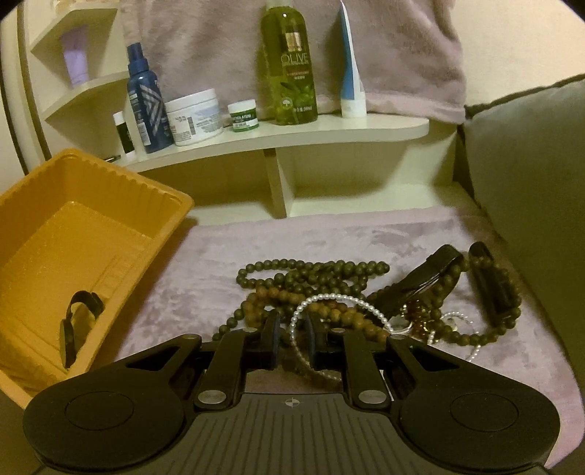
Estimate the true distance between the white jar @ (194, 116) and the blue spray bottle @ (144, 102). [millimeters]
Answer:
76
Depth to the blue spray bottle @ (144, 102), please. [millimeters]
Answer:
258
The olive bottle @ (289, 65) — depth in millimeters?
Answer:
224
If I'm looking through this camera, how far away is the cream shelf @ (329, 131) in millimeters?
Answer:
234
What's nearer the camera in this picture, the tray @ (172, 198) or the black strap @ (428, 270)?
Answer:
black strap
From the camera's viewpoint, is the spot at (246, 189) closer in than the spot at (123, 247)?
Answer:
No
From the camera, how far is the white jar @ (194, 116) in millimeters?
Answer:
261
